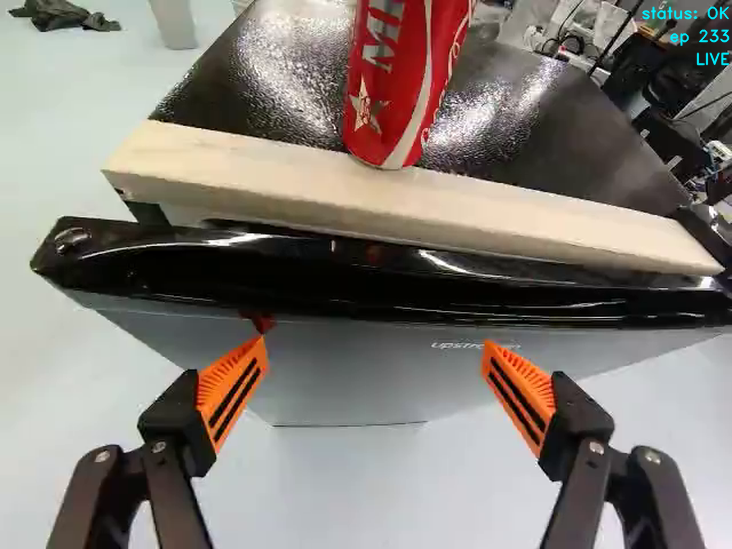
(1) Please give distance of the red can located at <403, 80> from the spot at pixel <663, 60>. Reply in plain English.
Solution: 276.5 centimeters or so.
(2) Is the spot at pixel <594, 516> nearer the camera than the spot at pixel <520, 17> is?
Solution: yes
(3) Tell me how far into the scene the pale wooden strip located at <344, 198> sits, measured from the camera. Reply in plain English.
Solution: That's 17.2 centimeters.
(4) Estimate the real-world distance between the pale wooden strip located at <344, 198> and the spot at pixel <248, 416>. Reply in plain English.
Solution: approx 82.4 centimeters
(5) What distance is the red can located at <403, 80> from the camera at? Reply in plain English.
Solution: Somewhere near 14.4 centimeters.
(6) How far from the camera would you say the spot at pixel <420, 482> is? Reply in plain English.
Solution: Looks like 78.3 centimeters.
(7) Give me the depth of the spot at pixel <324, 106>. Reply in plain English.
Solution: It's 22.8 centimeters away.
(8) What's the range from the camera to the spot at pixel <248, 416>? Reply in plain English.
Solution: It's 78.2 centimeters away.
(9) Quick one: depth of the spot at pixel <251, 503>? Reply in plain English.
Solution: The camera is 68.5 centimeters from the spot at pixel <251, 503>.
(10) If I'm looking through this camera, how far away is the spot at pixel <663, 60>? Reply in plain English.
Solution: Its depth is about 167.3 centimeters.
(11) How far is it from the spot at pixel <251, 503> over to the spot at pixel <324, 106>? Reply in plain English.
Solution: Approximately 88.3 centimeters.
